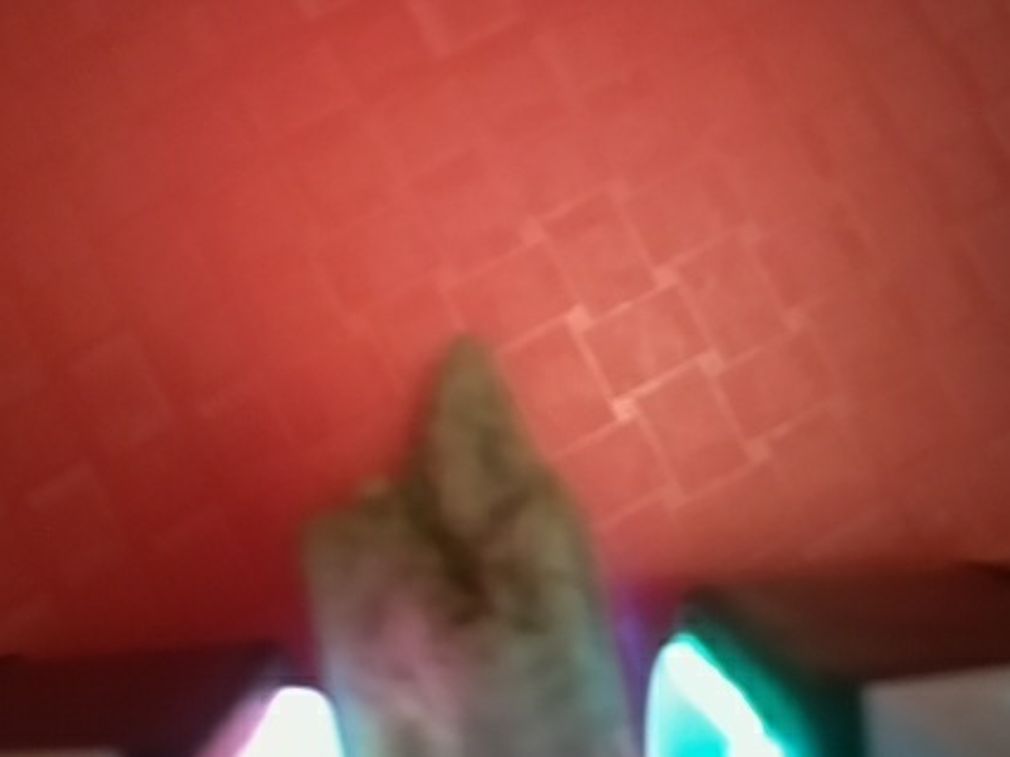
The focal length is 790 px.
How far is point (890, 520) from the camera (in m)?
0.062
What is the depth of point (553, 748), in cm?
6.1
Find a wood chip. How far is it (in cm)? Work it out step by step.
Position in the image: (472, 672)
Endpoints: (328, 690), (617, 653)
Apparent span = √((617 - 328)² + (690 - 653)²) = 291 px
True span ≈ 2.3 cm
Depth = focal length × true span / apparent span = 790 × 2.3 / 291 = 6.2 cm
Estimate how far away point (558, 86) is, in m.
0.061
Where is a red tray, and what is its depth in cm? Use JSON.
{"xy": [762, 148], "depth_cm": 6.1}
